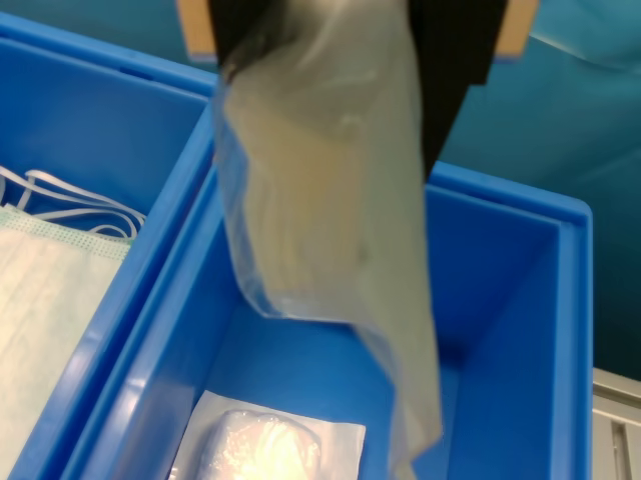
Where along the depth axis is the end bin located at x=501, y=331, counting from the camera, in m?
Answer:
0.303 m
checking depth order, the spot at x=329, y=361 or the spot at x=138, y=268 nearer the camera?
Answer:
the spot at x=138, y=268
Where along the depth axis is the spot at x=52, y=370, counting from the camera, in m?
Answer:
0.313 m
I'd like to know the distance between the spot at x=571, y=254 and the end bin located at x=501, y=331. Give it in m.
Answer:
0.062 m
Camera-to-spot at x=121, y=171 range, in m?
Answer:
0.334 m
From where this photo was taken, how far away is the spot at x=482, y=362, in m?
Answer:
0.318 m
